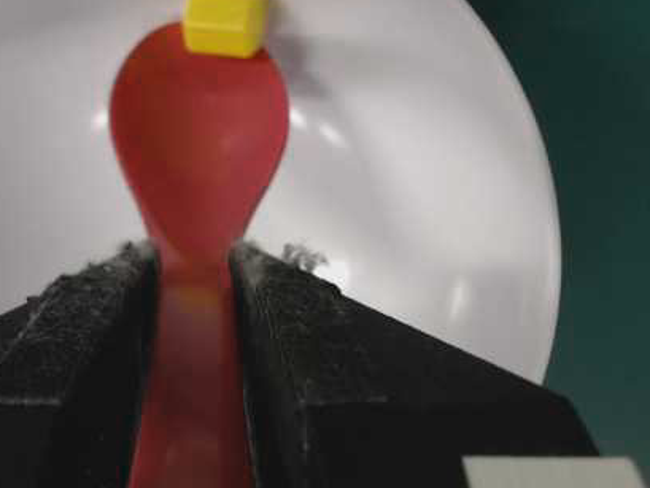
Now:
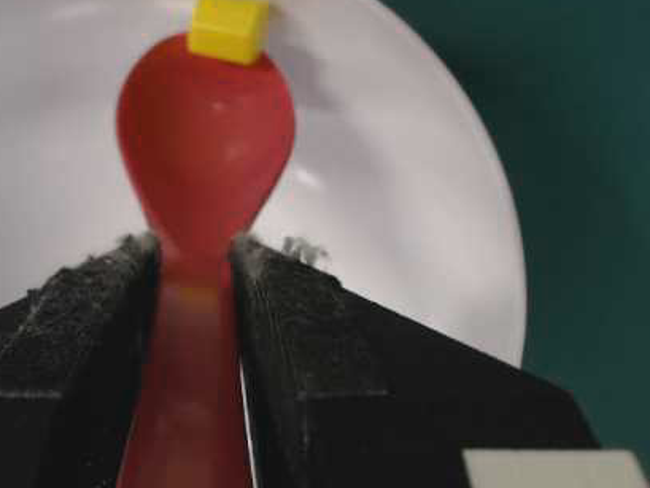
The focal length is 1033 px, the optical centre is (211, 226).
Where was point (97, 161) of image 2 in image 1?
[102, 111]
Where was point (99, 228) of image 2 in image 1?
[105, 179]
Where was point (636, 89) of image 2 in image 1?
out of view
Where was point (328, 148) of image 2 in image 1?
[342, 103]
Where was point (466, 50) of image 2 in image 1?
out of view
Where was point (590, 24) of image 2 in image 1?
out of view
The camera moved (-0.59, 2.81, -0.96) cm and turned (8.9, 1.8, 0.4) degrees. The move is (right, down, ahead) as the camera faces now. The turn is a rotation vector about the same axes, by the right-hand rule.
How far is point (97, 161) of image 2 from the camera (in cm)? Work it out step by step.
Same point in image 1: (102, 111)
Lens distortion: small
Corrected for the turn = (102, 111) rotated by (-8.9, -1.8, -0.4) degrees = (69, 273)
Parallax in y = 273 - 161 = 112 px
Pixels from centre = 273 - 226 = 47 px
Depth = (focal length * move down - pixels from centre * move ahead) / parallax = (1033 * 2.81 - 47 * (-0.96)) / 112 = (2902.73 - (-45.12)) / 112 = 2947.85 / 112 = 26.3 cm
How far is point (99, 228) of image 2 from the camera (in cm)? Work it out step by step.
Same point in image 1: (105, 179)
Lens distortion: small
Corrected for the turn = (105, 179) rotated by (-8.9, -1.8, -0.4) degrees = (72, 341)
Parallax in y = 341 - 228 = 113 px
Pixels from centre = 341 - 226 = 115 px
Depth = (focal length * move down - pixels from centre * move ahead) / parallax = (1033 * 2.81 - 115 * (-0.96)) / 113 = (2902.73 - (-110.4)) / 113 = 3013.13 / 113 = 26.7 cm
